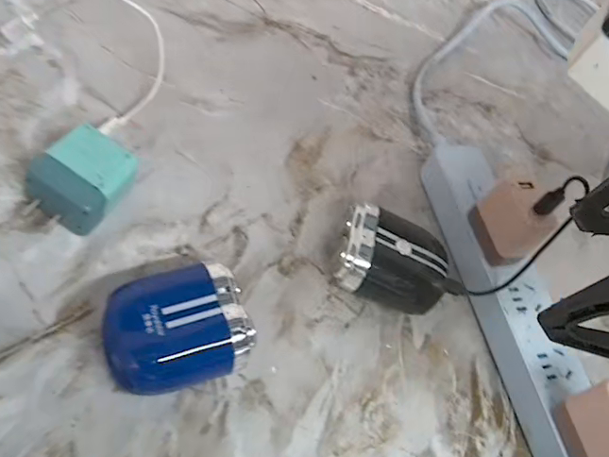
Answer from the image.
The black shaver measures five centimetres across.
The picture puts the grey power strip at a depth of thirty-nine centimetres.
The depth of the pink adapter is forty centimetres.
